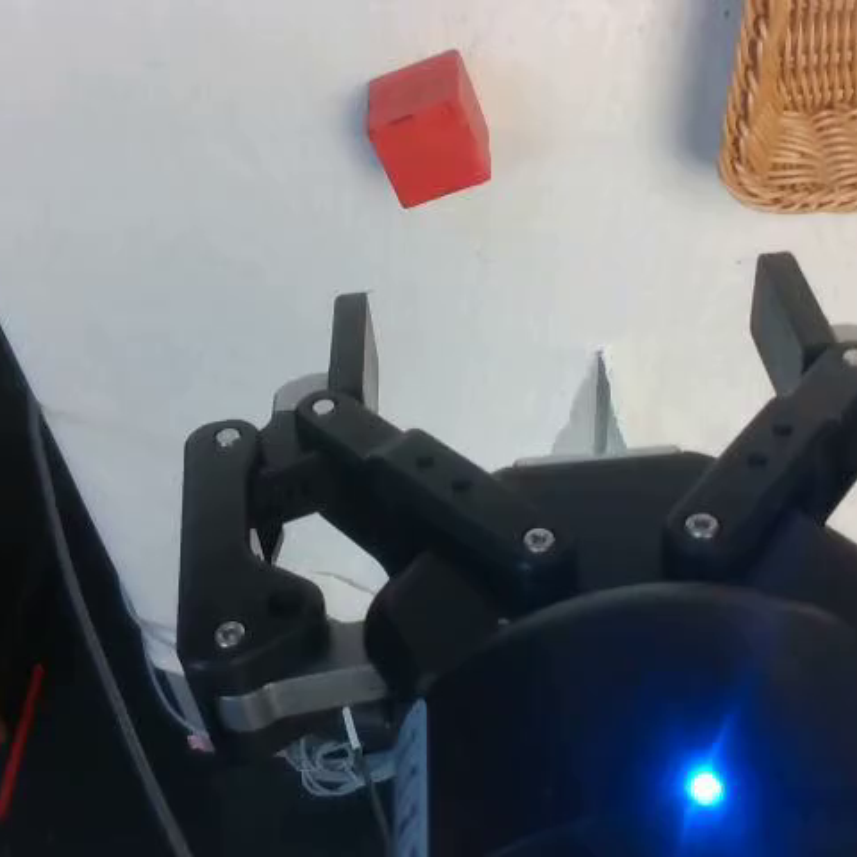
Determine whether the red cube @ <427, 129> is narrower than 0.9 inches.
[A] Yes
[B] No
B
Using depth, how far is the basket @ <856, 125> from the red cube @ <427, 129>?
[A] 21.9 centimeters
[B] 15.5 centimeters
A
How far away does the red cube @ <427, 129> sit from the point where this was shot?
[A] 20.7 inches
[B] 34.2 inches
A
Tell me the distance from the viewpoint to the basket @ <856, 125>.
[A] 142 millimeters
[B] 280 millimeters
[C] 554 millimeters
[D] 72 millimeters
C
